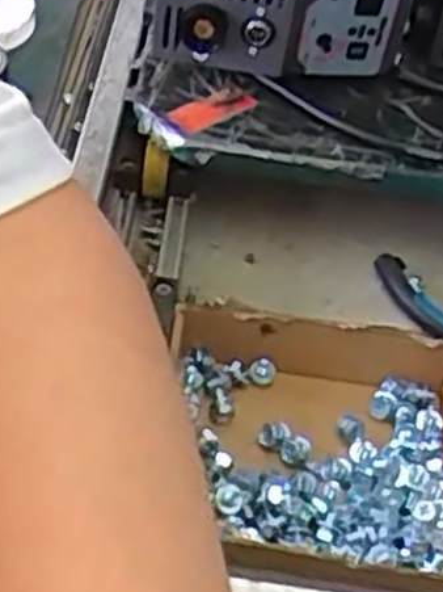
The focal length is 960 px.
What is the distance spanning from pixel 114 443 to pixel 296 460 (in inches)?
15.08

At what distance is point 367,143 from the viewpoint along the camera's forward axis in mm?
623

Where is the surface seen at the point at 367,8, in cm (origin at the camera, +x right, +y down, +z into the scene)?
(9.7, -19.1, 63.5)

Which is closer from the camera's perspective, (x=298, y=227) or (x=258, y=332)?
(x=258, y=332)

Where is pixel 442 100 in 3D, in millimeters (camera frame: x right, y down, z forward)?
(153, -136, 668)

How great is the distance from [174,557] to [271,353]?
419 mm

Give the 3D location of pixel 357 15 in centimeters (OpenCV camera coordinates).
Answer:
(9.1, -18.7, 63.7)

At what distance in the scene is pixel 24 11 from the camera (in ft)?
2.289

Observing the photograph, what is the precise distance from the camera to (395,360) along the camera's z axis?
0.587 meters

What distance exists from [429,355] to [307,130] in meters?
0.164

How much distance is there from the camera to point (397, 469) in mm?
549

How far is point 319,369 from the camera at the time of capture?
23.50 inches

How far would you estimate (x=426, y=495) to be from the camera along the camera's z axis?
0.544 metres

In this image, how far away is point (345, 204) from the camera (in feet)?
2.094

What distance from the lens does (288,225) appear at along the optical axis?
65.1cm

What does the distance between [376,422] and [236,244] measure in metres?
0.161

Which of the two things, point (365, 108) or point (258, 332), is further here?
point (365, 108)

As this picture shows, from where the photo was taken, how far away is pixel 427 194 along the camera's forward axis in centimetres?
63.1

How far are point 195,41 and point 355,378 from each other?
0.798 ft

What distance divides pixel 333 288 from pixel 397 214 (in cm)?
6.5
